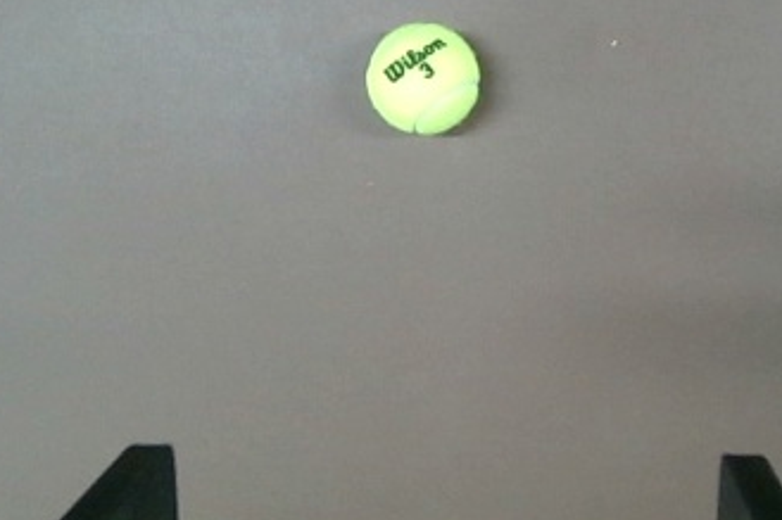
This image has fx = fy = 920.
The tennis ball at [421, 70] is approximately 0.067 metres in width.
